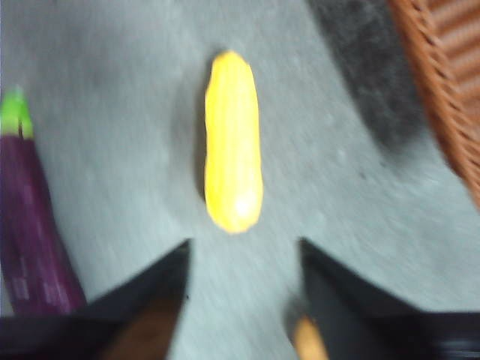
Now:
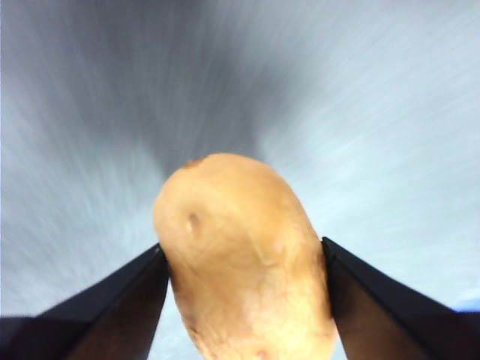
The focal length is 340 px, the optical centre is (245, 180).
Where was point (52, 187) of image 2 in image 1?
[220, 322]
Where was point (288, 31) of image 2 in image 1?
[361, 215]
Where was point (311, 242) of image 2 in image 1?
moved
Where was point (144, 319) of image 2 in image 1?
on the gripper
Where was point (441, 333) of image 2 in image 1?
on the gripper
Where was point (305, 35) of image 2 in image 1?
[370, 218]
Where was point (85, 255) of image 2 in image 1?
out of view
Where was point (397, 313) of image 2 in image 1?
on the gripper
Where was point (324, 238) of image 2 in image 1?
on the gripper
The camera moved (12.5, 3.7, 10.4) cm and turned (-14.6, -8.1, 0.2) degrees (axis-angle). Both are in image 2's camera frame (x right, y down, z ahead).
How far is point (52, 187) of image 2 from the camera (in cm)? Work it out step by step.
In image 1: (220, 322)
Lens distortion: small
With the camera's turn undone = (220, 322) rotated by (14.6, 8.1, -0.2) degrees = (269, 228)
Disparity in x = 269 - 52 = 217 px
Pixels from centre = 269 - 245 = 24 px
Depth = (focal length × move right - pixels from centre × move ahead) / disparity = (340 × 12.5 - 24 × 10.4) / 217 = (4250 - 249.6) / 217 = 4000.4 / 217 = 18.4 cm
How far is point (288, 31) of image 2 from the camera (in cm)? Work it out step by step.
In image 1: (361, 215)
Lens distortion: small
With the camera's turn undone = (361, 215) rotated by (14.6, 8.1, -0.2) degrees = (419, 127)
Disparity in x = 419 - 288 = 131 px
Pixels from centre = 419 - 245 = 174 px
Depth = (focal length × move right - pixels from centre × move ahead) / disparity = (340 × 12.5 - 174 × 10.4) / 131 = (4250 - 1809.6) / 131 = 2440.4 / 131 = 18.6 cm
